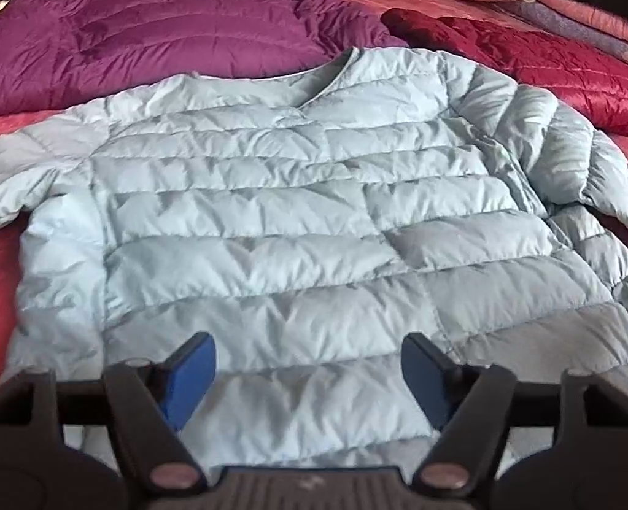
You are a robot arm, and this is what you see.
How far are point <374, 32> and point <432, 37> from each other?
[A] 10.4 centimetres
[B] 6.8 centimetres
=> [B]
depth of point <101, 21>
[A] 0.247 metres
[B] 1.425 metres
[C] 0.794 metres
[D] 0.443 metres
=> [D]
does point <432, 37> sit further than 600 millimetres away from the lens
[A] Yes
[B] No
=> [B]
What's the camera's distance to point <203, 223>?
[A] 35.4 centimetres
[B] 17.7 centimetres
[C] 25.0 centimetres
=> [C]
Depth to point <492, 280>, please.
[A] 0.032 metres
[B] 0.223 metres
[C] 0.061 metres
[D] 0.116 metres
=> [B]
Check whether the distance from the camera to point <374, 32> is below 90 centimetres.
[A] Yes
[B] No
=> [A]
